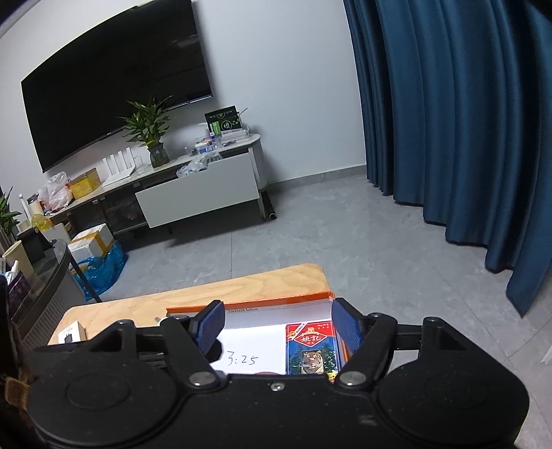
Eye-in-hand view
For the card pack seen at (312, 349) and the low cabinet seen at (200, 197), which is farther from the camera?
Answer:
the low cabinet
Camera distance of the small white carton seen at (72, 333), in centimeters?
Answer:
about 33.1 centimeters
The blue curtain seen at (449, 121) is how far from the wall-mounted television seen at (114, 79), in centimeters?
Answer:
about 178.7 centimeters
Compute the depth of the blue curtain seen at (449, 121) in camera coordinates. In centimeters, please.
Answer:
about 78.0 centimeters
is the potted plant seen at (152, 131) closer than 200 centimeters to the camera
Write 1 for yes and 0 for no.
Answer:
1
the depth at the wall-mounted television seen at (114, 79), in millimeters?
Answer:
about 1082 millimeters
